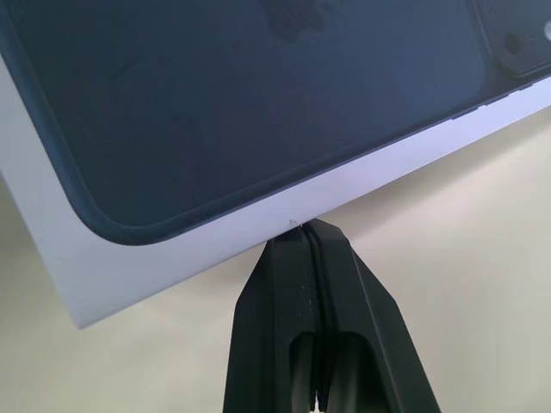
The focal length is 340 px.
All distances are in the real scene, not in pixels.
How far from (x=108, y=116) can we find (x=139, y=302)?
0.044 meters

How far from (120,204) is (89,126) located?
0.020 m

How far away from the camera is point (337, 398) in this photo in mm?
66

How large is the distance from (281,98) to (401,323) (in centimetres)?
6.0

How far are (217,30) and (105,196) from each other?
5.0cm

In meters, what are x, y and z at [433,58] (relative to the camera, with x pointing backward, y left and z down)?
(-0.102, -0.049, -0.045)

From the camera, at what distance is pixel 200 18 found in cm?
8.5

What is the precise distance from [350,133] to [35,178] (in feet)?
0.254

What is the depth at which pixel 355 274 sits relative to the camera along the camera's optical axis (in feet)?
0.230

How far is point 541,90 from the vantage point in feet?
0.365

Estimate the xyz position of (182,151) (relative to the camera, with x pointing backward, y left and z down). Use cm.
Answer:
(-8.2, 2.2, -1.3)

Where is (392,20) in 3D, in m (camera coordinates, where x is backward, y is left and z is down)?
(-0.098, -0.036, -0.055)

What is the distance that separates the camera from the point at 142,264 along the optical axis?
7.7 centimetres

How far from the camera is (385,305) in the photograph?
0.067 meters

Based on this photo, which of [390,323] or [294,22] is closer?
[390,323]

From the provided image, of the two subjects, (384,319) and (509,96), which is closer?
(384,319)

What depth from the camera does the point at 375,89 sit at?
97 mm

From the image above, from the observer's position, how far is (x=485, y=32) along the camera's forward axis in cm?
10.9

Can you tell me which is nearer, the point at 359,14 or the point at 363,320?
the point at 363,320

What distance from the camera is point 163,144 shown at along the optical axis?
81 mm
